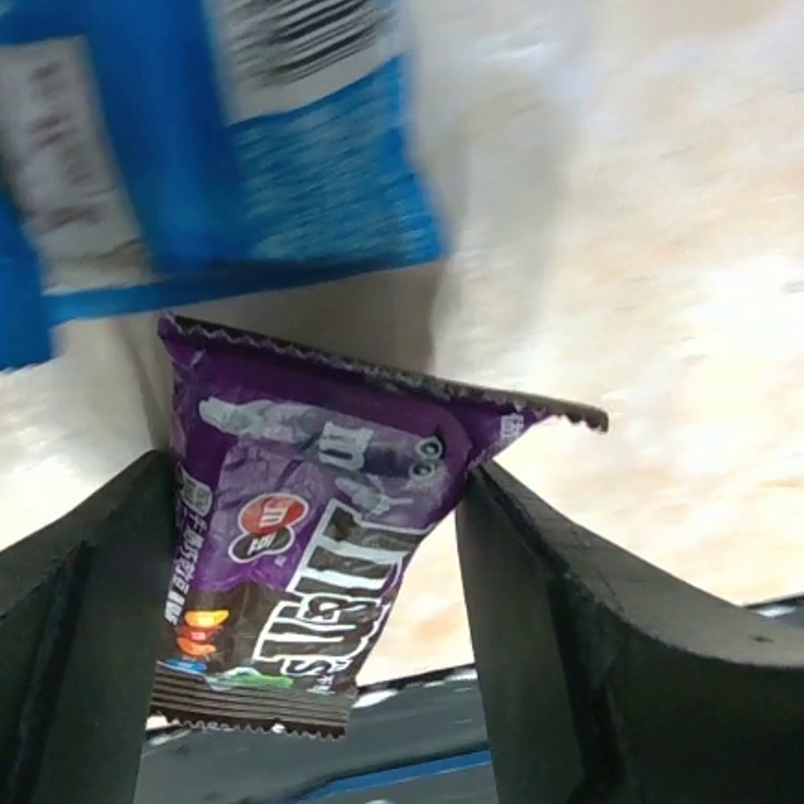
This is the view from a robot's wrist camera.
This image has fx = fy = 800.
1. Are the parallel jaws to the left of the blue candy bag at [163, 61]? Reply YES or NO.
NO
2. What displacement of the purple packet at [332, 445], in camera-frame left/right, up/down and forward/back, would make it coincide with the blue candy bag at [163, 61]? In m, please.
0.017 left, 0.041 up, 0.047 back
